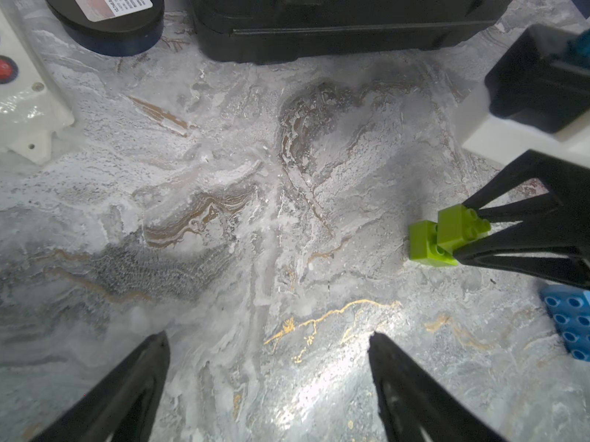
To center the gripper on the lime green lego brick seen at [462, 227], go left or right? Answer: Right
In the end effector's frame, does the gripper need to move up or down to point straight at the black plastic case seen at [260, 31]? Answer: Up
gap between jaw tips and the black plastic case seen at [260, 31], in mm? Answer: Approx. 201 millimetres
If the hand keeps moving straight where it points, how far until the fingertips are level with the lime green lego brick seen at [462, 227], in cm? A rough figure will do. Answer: Approx. 10 centimetres
